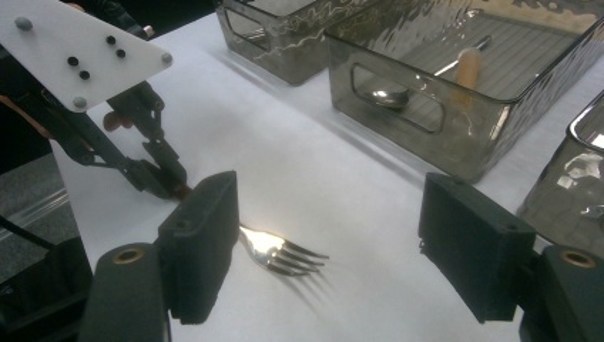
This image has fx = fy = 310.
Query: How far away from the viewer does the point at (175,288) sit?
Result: 2.7 in.
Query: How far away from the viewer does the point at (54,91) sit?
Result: 6.1 in.
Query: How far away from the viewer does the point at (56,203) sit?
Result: 46.5 in.
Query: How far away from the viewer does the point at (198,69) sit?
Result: 15.5 in.
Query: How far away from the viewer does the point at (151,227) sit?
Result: 9.5 in.
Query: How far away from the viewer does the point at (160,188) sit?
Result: 9.7 in.
